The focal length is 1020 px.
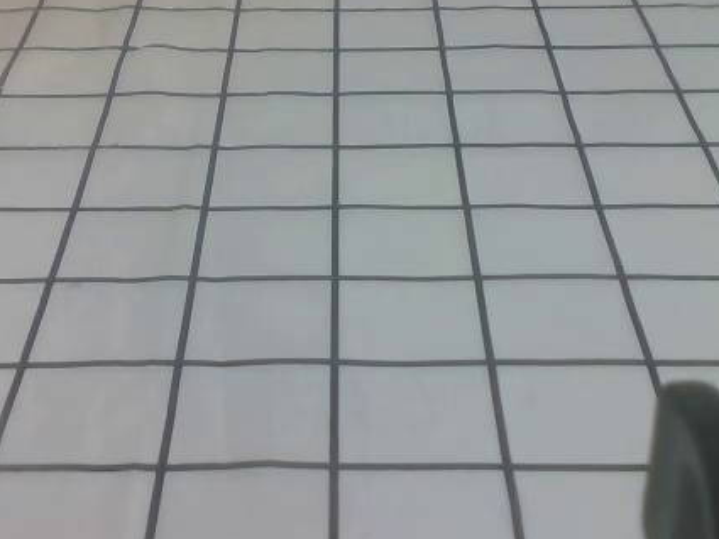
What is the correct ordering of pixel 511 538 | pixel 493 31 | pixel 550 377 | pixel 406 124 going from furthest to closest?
pixel 493 31 > pixel 406 124 > pixel 550 377 > pixel 511 538

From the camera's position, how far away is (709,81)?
43.9cm

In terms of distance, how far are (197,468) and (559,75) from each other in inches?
9.85

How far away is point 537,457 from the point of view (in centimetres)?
28.5

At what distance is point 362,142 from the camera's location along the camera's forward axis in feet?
1.321

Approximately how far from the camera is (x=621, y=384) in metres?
0.306

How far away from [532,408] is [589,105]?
0.562 ft

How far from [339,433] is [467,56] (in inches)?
8.79

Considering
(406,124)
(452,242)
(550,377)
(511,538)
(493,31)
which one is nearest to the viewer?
(511,538)

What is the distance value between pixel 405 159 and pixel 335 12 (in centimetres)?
12.6

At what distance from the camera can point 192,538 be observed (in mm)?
264

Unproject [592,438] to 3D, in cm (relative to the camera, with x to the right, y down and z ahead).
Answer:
(6.5, 4.8, 29.0)

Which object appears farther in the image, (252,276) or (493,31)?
(493,31)

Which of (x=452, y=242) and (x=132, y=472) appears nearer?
(x=132, y=472)

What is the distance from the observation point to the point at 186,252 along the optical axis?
1.153 feet

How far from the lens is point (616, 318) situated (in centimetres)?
32.7

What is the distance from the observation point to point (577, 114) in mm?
419

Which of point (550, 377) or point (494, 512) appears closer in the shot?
point (494, 512)

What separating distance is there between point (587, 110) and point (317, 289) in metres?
0.155

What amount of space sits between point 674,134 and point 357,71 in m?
0.134

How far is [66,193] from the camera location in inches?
14.83

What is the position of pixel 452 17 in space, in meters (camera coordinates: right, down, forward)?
(0.044, -0.119, 0.483)

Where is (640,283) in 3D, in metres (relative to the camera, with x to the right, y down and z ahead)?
(0.093, 0.004, 0.341)
